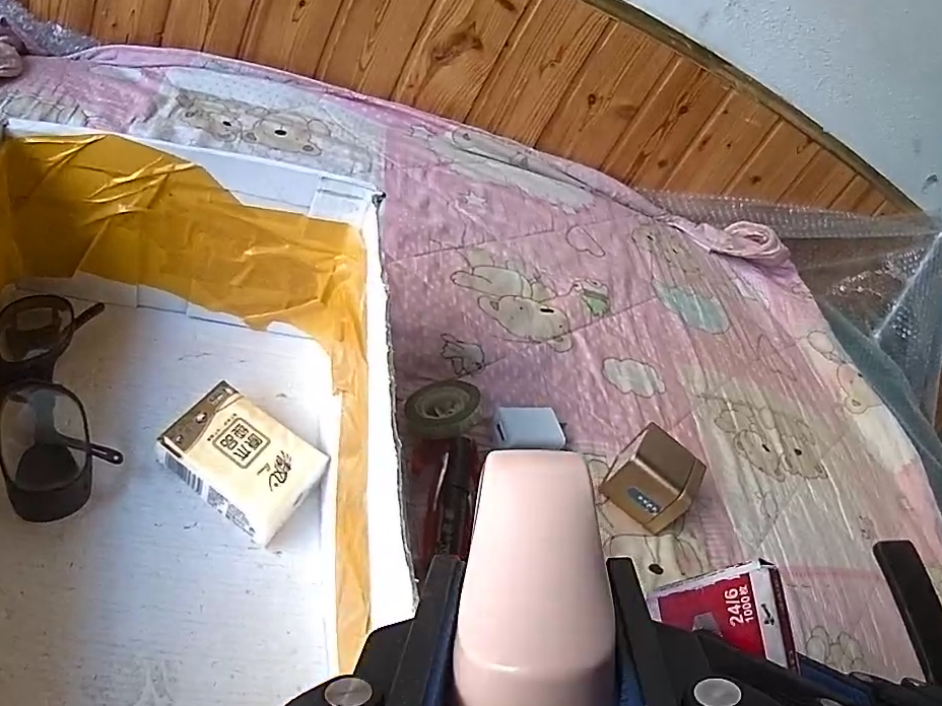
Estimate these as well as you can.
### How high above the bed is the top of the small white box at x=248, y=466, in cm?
3 centimetres.

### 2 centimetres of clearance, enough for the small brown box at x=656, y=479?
No.

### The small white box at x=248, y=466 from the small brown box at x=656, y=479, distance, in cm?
25 centimetres.

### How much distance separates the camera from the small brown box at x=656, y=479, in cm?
40 centimetres.

